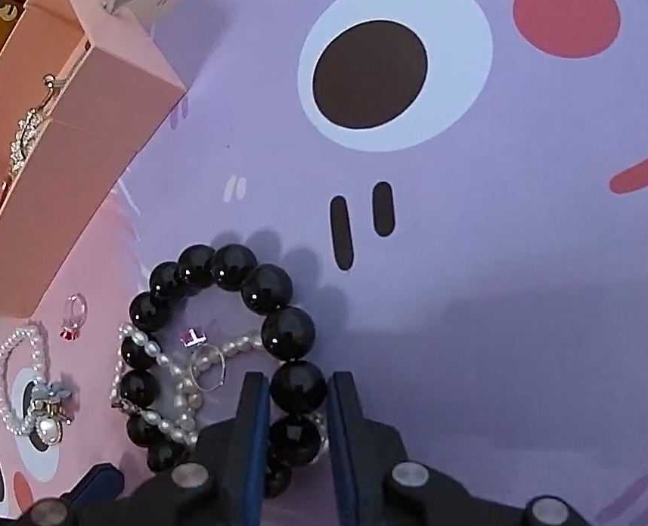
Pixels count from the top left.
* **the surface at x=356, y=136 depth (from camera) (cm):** 13.7
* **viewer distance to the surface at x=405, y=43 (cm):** 13.3
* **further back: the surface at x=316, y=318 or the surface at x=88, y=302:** surface at x=88, y=302
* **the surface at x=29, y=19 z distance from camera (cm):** 20.6
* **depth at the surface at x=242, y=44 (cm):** 16.7
